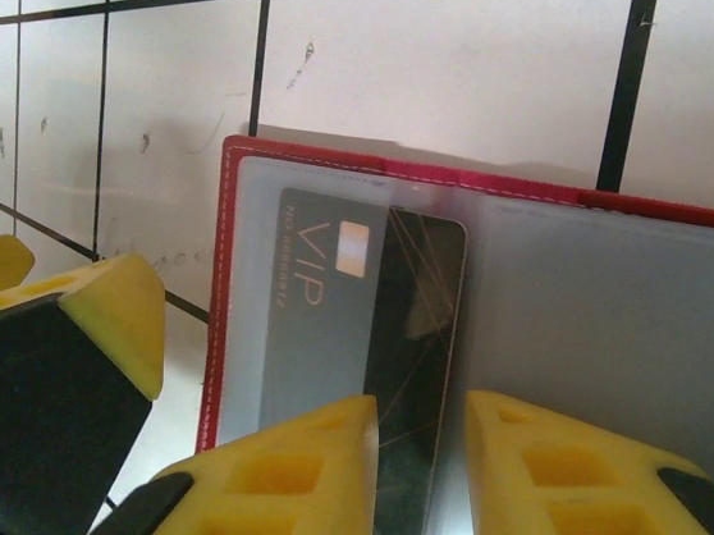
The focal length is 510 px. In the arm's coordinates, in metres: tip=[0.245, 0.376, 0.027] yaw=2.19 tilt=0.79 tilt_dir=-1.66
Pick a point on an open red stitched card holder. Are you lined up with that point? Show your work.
Open red stitched card holder: pixel (538, 195)
Going straight down, the gripper lands at: (450, 405)
Gap right in the image ≈ 0.019 m
Gap up in the image ≈ 0.040 m
Image right, in the arm's axes = (cos(yaw), sin(yaw)) = (cos(2.19), sin(2.19)) = (-0.580, 0.814)
Image up, in the arm's axes = (-sin(yaw), cos(yaw)) = (-0.814, -0.580)
Move = gap right * image right + gap up * image up = 0.019 * (-0.580, 0.814) + 0.040 * (-0.814, -0.580) = (-0.044, -0.008) m
Goal = tip + move = (0.245, 0.376) + (-0.044, -0.008) = (0.201, 0.368) m
Length of the move = sqrt((-0.044)^2 + (-0.008)^2) = 0.045 m
Lined up (within 0.02 m)? 0.045 >= 0.02, so no
